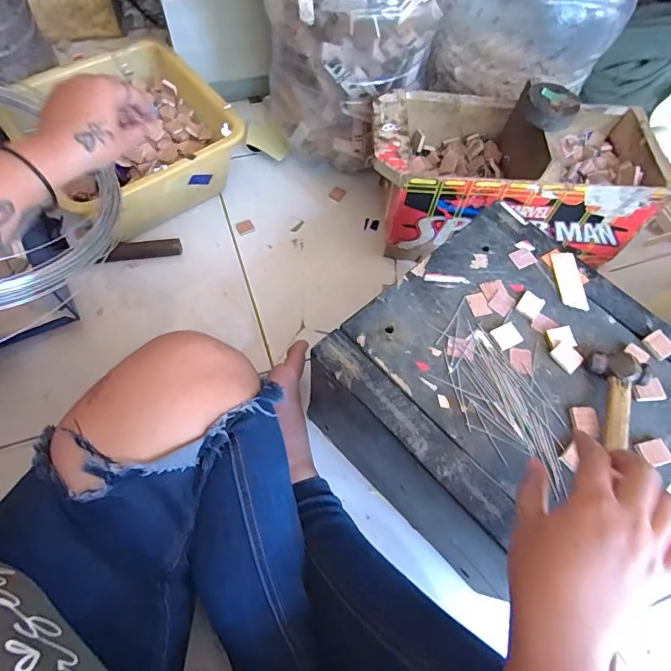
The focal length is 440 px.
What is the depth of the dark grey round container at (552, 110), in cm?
53.0
